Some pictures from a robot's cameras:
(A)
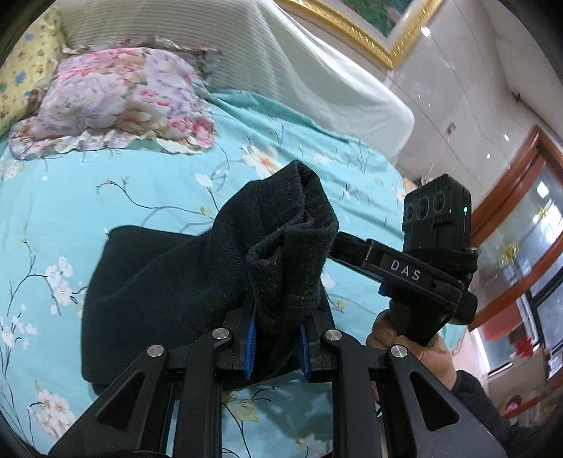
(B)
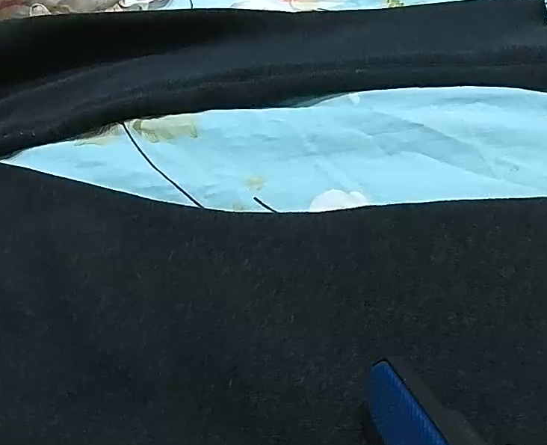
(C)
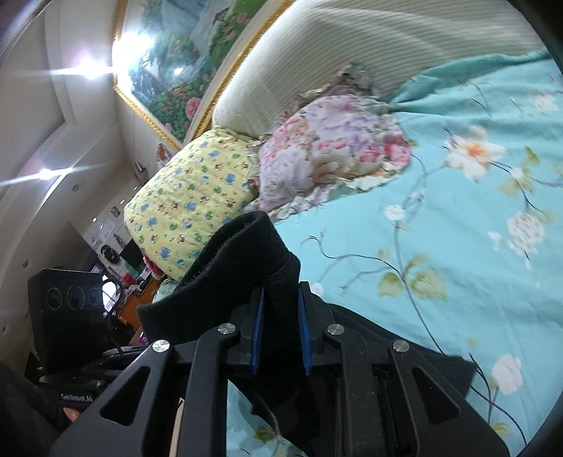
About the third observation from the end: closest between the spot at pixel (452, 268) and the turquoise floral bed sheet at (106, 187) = The spot at pixel (452, 268)
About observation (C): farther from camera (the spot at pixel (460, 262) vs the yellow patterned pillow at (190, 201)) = The yellow patterned pillow at (190, 201)
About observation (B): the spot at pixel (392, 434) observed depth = 10.4 cm
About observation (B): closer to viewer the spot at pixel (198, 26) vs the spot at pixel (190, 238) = The spot at pixel (190, 238)
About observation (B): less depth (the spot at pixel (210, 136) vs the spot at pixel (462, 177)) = The spot at pixel (462, 177)
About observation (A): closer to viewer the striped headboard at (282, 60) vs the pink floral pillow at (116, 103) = The pink floral pillow
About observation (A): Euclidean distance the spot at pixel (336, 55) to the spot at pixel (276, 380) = 84.2 cm
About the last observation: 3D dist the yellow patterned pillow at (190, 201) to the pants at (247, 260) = 59.8 cm
